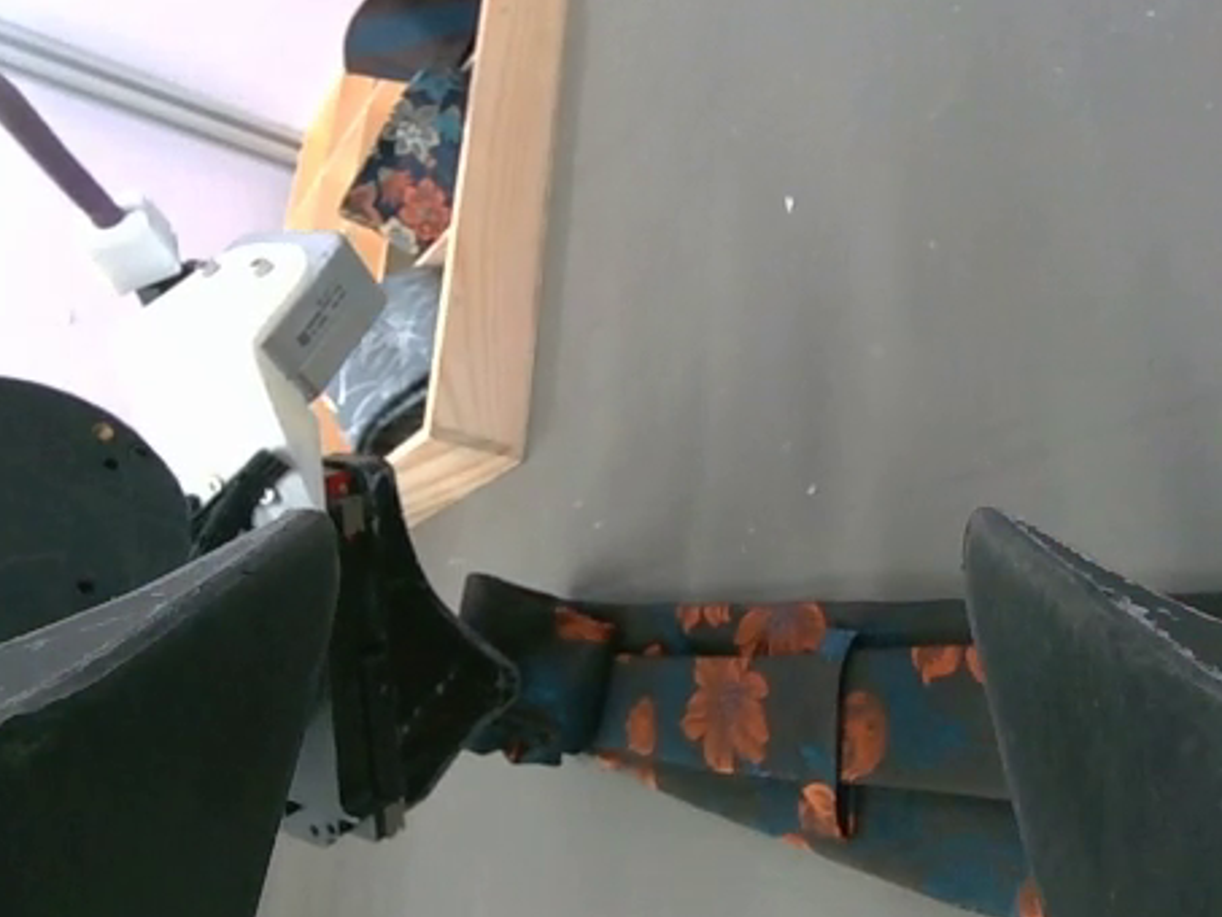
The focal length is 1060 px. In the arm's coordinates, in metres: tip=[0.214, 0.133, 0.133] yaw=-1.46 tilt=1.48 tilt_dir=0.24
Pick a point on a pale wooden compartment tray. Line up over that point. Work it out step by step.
Pale wooden compartment tray: at (468, 440)
Going straight down, the gripper lands at: (1171, 669)
Gap right in the picture ~ -0.288 m
Gap up in the picture ~ 0.168 m
Picture right, in the arm's axes = (cos(yaw), sin(yaw)) = (cos(-1.46), sin(-1.46)) = (0.111, -0.994)
Picture up, in the arm's axes = (-sin(yaw), cos(yaw)) = (0.994, 0.111)
Move = gap right * picture right + gap up * picture up = -0.288 * (0.111, -0.994) + 0.168 * (0.994, 0.111) = (0.135, 0.305) m
Target = tip + move = (0.214, 0.133) + (0.135, 0.305) = (0.349, 0.438) m
Length of the move = sqrt(0.135**2 + 0.305**2) = 0.334 m
Lined up to begin with (within 0.02 m)? 0.334 >= 0.02, so no
